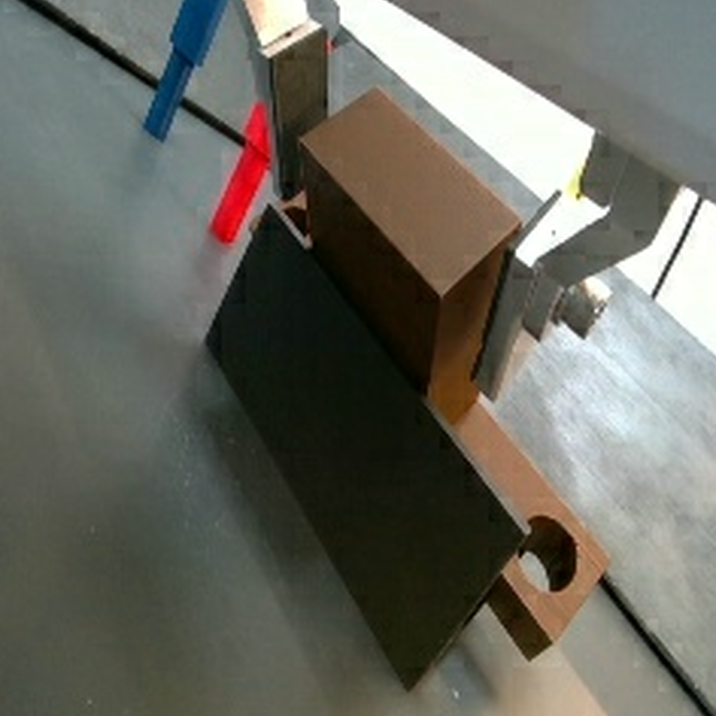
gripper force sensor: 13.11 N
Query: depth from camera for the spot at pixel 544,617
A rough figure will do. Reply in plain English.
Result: From the lens, the spot at pixel 544,617 is about 15 cm away.
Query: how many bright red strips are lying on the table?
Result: there's one bright red strip.
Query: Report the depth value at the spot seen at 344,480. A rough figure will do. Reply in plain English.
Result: By my estimate, the spot seen at 344,480 is 15 cm from the camera.
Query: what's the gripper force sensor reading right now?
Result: the gripper force sensor reads 13.11 N.
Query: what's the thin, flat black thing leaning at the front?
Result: it looks like a flat rectangular black panel.
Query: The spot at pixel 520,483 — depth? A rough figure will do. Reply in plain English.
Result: The spot at pixel 520,483 sits 17 cm from the camera.
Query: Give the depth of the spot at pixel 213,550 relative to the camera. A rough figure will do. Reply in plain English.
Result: Looking through the camera, the spot at pixel 213,550 is about 12 cm away.
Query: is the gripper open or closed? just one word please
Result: open
